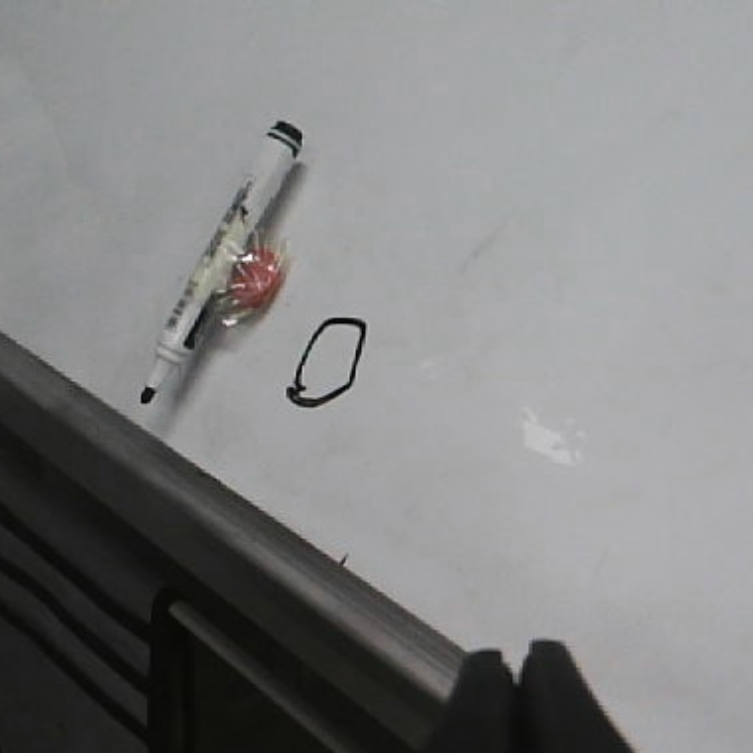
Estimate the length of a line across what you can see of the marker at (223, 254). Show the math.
True size ≈ 13.9 cm
Opposite edges: (145, 402), (292, 126)
Size in the image = √((292 - 145)² + (402 - 126)²) = 313 px
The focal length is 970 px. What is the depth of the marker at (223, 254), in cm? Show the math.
Distance = focal length × true size / size in the image = 970 × 13.9 / 313 = 43.1 cm
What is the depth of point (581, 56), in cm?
38.7
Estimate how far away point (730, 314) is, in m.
0.328
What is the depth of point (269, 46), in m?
0.479
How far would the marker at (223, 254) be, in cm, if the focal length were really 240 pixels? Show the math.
Distance = focal length × true size / size in the image = 240 × 13.9 / 313 = 10.7 cm
